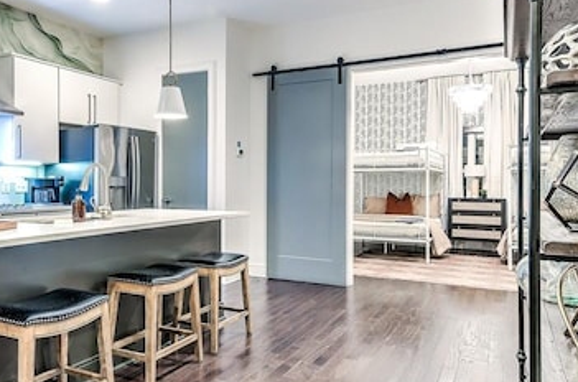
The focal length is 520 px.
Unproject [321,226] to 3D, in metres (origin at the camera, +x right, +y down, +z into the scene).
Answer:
(0.32, 0.38, 5.73)

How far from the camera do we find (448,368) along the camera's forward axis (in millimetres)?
3275

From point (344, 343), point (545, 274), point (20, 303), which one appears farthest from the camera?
point (344, 343)

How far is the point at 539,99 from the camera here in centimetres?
135

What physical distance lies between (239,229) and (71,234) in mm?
3634

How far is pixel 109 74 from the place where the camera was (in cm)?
599

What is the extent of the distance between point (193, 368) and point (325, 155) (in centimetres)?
318

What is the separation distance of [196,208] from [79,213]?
2685 mm

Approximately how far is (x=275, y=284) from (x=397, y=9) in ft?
10.0

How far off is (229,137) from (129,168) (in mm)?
1114

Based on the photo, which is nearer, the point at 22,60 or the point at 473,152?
the point at 22,60

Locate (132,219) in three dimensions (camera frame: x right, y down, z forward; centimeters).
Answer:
(-93, 17, 298)

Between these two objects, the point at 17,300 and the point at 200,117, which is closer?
the point at 17,300

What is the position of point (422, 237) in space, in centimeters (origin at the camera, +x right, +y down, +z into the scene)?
(178, 65, 756)

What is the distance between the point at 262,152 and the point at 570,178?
4425mm

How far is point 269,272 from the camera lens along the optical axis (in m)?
5.96

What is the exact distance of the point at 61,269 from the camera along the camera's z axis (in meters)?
2.53

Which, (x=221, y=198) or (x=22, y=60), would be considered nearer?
(x=22, y=60)

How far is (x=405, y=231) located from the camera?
7651 mm

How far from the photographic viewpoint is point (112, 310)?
112 inches

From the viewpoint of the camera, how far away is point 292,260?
19.3 ft

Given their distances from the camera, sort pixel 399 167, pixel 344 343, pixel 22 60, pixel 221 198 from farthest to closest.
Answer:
pixel 399 167 > pixel 221 198 > pixel 22 60 > pixel 344 343

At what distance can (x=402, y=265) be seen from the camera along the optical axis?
7250 millimetres
